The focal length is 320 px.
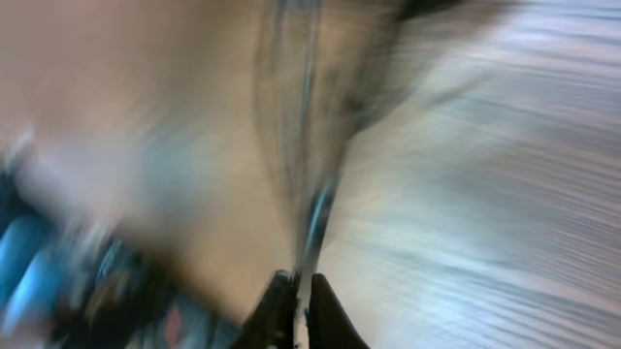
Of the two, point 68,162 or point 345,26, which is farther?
point 68,162

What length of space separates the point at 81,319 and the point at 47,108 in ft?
1.36

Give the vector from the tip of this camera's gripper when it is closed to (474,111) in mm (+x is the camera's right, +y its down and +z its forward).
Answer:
(96, -71, 86)

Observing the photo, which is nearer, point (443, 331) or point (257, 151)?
point (443, 331)

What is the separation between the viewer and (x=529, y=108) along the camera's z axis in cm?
16.6

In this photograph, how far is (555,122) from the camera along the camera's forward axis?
0.530 feet

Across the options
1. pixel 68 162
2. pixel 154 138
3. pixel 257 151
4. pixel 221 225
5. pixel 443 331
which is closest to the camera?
pixel 443 331

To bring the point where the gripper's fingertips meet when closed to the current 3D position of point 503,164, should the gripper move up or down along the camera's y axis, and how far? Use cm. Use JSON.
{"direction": "up", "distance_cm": 4.0}

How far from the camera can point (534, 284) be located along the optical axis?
0.19m

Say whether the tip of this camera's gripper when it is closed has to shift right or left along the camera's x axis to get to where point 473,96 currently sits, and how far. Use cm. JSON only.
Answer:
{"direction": "right", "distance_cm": 9.5}

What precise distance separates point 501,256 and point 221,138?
0.824ft

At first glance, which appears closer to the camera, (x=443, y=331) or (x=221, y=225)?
(x=443, y=331)

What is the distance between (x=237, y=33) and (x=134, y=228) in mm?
360

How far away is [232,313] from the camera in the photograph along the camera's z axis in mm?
383

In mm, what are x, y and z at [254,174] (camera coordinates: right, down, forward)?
(-50, 1, 298)

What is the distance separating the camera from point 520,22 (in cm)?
15.9

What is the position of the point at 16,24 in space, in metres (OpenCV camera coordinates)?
(-0.494, -0.252, 0.532)

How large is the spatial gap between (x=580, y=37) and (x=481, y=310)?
16.8cm

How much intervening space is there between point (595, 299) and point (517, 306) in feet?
0.13

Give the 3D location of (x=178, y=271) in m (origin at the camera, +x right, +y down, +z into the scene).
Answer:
(-0.178, 0.136, 0.429)

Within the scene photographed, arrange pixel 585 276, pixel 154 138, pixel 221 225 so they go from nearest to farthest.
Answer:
pixel 585 276
pixel 221 225
pixel 154 138

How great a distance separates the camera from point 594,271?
16.9cm

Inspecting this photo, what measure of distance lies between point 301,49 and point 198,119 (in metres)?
0.14

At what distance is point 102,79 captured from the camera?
1.373 feet

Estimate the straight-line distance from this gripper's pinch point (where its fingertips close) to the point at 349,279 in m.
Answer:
0.18

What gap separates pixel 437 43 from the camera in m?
0.18

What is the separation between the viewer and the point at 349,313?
27.4cm
